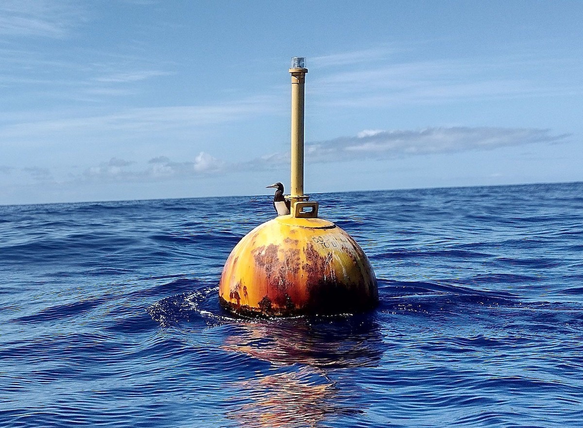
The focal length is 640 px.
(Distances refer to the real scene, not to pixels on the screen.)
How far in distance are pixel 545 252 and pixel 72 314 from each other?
10.4 m

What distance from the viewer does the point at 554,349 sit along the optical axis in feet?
22.2

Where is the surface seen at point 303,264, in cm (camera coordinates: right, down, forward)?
(14, 60, 764)

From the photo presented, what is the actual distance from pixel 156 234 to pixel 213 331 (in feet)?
37.0

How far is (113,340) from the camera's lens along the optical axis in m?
7.49

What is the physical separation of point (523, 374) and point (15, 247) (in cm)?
1375

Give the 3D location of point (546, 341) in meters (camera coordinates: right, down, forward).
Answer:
(2.83, 1.41, 7.09)

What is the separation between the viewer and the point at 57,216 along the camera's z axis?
2853cm

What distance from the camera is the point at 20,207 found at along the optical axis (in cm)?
4750

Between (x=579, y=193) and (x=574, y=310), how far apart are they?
133 feet

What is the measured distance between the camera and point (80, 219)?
26.1 m

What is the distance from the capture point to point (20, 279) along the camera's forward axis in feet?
40.0

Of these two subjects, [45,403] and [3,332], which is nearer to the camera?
[45,403]

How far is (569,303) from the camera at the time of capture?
29.4 ft

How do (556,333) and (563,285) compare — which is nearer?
(556,333)

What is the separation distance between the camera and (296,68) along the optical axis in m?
8.37

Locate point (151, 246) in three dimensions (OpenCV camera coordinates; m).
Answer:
(-3.55, 0.82, 16.25)

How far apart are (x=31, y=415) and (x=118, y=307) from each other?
13.2 feet

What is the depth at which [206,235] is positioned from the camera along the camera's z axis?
1812 cm

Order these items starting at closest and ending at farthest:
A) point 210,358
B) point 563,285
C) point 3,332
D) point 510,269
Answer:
1. point 210,358
2. point 3,332
3. point 563,285
4. point 510,269

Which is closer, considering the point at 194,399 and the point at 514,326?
the point at 194,399

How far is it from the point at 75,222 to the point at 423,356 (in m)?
20.2

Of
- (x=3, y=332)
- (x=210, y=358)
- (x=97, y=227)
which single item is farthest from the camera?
(x=97, y=227)
